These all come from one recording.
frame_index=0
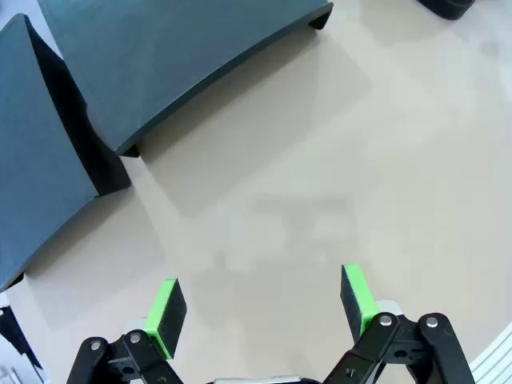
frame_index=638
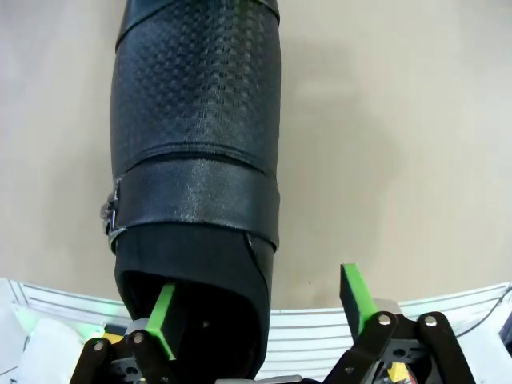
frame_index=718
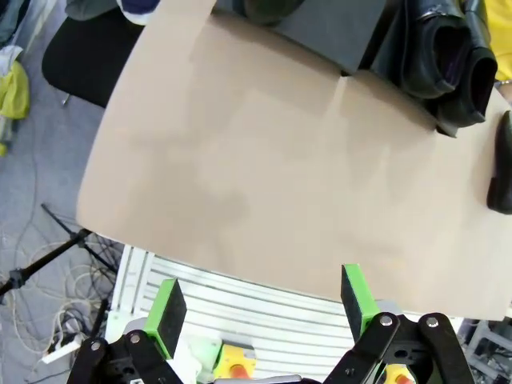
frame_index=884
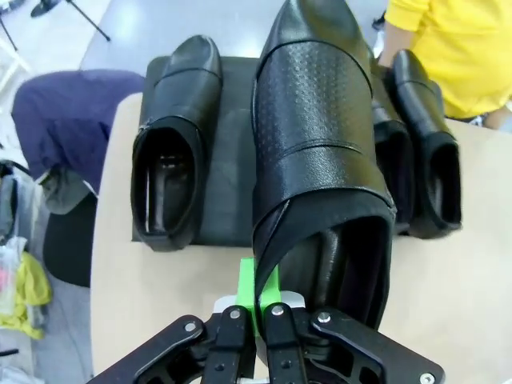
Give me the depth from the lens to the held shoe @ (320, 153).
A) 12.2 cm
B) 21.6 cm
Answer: A)
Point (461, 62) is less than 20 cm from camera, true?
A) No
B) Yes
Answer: A)
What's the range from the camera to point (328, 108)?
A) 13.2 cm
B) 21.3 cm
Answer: A)
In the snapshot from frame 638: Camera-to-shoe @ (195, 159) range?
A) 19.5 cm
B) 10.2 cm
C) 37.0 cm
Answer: B)
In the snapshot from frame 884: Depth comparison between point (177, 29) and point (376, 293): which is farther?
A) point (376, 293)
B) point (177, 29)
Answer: B)
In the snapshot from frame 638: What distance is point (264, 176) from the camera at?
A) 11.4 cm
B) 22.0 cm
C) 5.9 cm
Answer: A)
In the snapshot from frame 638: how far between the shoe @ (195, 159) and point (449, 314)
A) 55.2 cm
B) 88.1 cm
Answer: A)
